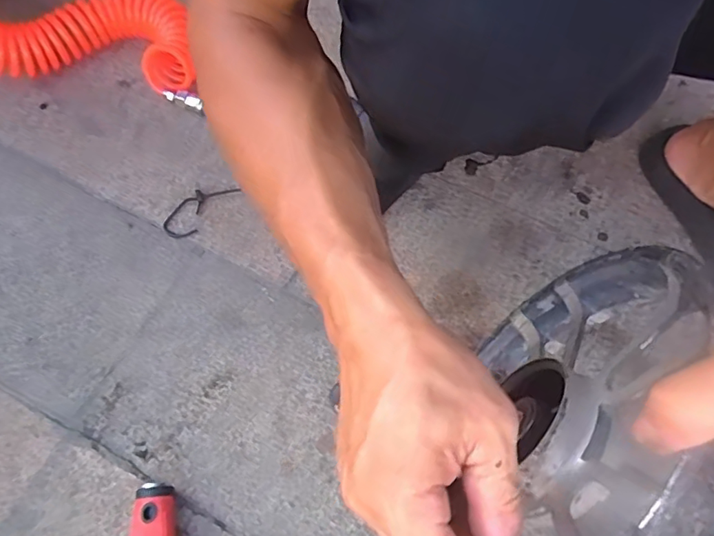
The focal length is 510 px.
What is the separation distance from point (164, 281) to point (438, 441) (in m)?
0.367

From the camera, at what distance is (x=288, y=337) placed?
47.6 centimetres

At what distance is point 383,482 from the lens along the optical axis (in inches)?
7.65

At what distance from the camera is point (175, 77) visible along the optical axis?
55.3cm

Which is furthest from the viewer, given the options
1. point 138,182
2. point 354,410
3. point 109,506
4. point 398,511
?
point 138,182

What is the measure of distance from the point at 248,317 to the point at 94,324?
142 mm

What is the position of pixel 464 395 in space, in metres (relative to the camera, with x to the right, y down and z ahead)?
(0.043, 0.051, 0.211)

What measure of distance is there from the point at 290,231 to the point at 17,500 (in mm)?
339

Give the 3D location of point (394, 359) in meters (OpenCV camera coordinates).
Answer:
(0.015, 0.038, 0.216)

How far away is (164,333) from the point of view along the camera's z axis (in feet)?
1.519

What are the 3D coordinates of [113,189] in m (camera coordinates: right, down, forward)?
(-0.253, -0.081, 0.515)

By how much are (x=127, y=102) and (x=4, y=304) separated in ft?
0.829

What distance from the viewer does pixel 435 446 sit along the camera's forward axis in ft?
0.649

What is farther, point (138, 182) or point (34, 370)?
point (138, 182)

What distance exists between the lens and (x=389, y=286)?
233 millimetres

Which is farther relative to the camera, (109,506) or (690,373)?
(109,506)

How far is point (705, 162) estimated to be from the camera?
52.0 centimetres

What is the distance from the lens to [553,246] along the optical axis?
1.783 ft

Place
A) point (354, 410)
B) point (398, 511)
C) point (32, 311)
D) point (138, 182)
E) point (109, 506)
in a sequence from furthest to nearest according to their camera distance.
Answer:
point (138, 182), point (32, 311), point (109, 506), point (354, 410), point (398, 511)

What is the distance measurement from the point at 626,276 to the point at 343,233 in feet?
0.688

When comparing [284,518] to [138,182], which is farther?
[138,182]

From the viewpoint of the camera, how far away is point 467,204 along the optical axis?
0.562m

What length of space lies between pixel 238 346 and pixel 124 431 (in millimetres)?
119
